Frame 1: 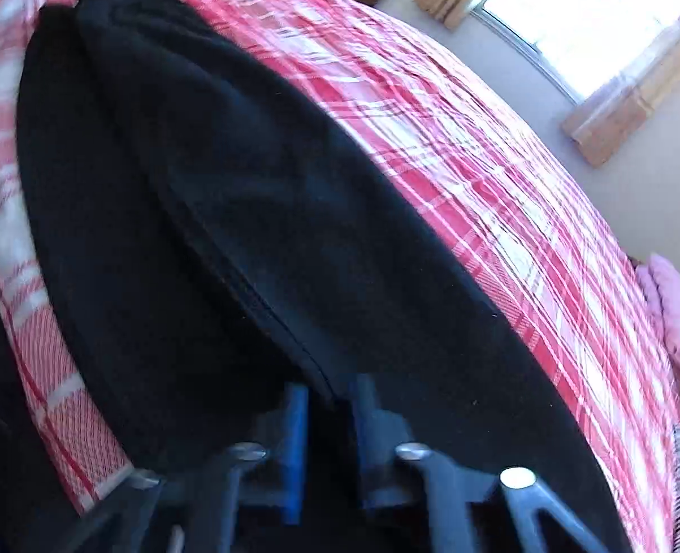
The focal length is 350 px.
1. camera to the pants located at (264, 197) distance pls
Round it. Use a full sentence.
From where the picture was taken, the pants located at (264, 197) are about 6 inches away.
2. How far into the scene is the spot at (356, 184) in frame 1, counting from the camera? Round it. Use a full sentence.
The z-distance from the camera to the spot at (356, 184) in frame 1 is 7 inches.
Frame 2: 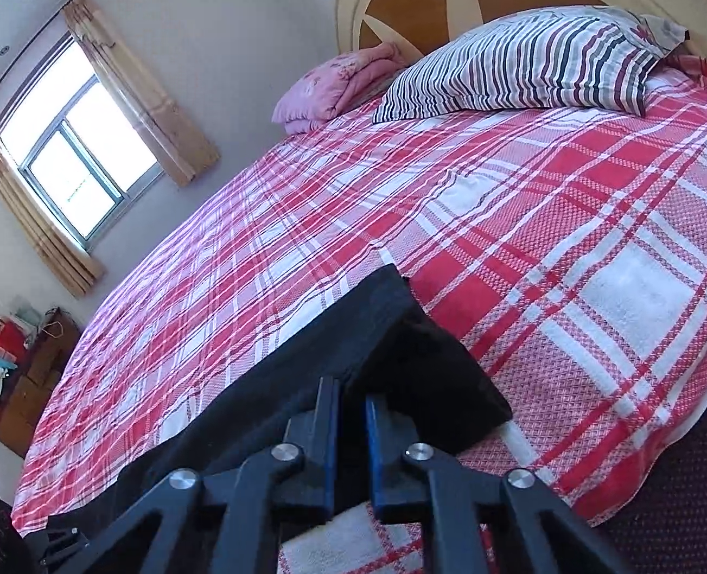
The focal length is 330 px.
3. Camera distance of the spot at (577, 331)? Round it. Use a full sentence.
The depth of the spot at (577, 331) is 4 inches.
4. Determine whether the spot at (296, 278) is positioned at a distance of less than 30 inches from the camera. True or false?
true
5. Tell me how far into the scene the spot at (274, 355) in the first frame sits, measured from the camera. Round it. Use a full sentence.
The distance from the camera to the spot at (274, 355) in the first frame is 5 inches.
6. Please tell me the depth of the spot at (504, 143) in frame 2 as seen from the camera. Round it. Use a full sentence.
The depth of the spot at (504, 143) in frame 2 is 11 inches.
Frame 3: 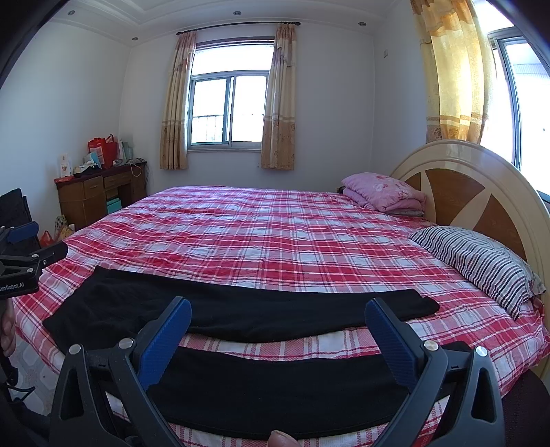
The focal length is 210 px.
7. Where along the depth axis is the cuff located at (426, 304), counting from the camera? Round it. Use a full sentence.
The camera's distance to the cuff located at (426, 304) comes out to 14 inches.
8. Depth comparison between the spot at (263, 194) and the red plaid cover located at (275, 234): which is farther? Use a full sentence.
Between the red plaid cover located at (275, 234) and the spot at (263, 194), the one that lies farther from the camera is the spot at (263, 194).
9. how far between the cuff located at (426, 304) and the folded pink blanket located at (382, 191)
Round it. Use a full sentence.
A straight line from the cuff located at (426, 304) to the folded pink blanket located at (382, 191) would be 37 inches long.
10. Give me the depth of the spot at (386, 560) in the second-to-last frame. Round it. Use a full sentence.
The camera is separated from the spot at (386, 560) in the second-to-last frame by 3 inches.
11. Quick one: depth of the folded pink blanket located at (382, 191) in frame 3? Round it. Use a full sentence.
The camera sees the folded pink blanket located at (382, 191) in frame 3 at a depth of 45 inches.
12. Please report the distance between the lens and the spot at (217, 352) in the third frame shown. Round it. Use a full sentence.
The estimated depth of the spot at (217, 352) in the third frame shown from the camera is 11 inches.
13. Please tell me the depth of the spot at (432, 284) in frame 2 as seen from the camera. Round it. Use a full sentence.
The distance from the camera to the spot at (432, 284) in frame 2 is 7 inches.
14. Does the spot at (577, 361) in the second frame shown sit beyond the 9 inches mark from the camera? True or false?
false
